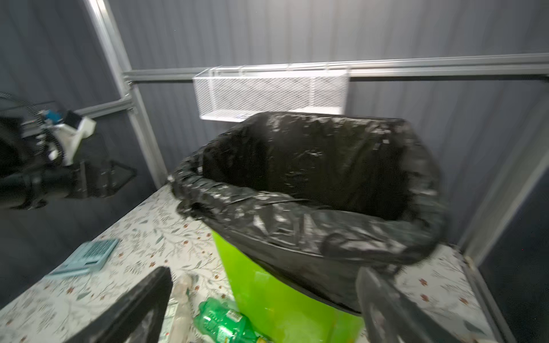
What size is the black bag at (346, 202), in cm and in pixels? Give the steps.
True span ~ 32.0 cm
Edge pixels: (233, 127), (426, 256)
Apparent span = sqrt((426 - 233)**2 + (256 - 127)**2) = 232 px
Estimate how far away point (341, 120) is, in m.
0.388
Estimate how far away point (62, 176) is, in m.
0.315
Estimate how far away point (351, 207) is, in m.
0.449
